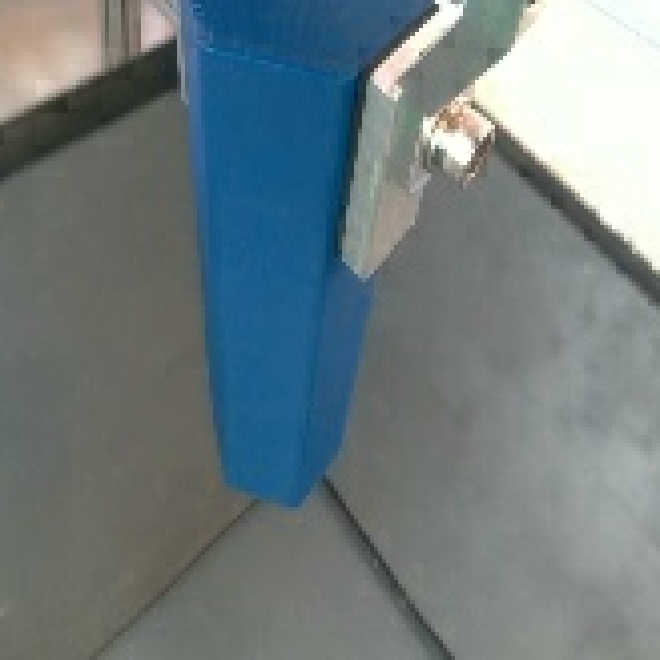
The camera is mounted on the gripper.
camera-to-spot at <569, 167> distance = 22.4 inches
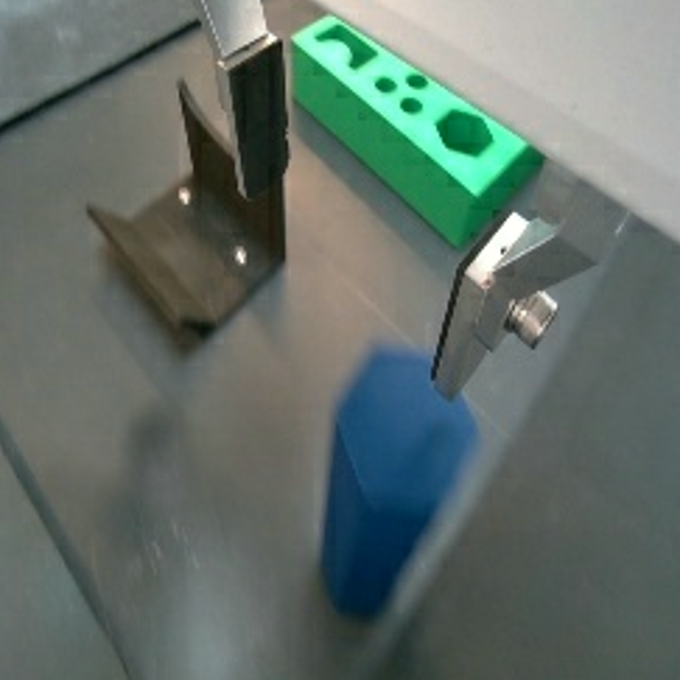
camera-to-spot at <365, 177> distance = 16.9 inches
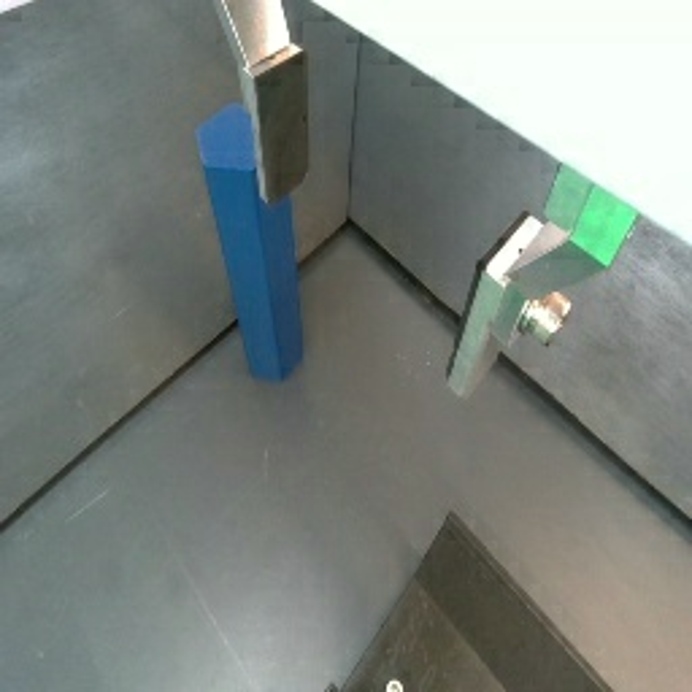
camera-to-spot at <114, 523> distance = 11.3 inches
